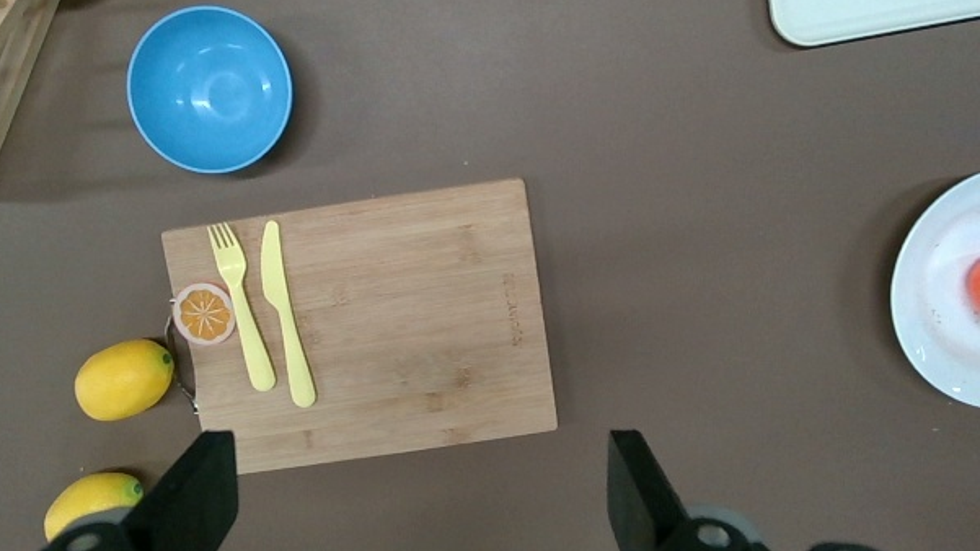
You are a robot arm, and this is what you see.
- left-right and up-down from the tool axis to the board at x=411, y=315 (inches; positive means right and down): -1.5, 2.8
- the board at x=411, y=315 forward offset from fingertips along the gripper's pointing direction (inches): 15.9
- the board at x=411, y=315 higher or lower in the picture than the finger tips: higher
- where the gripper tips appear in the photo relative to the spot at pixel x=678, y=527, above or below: above
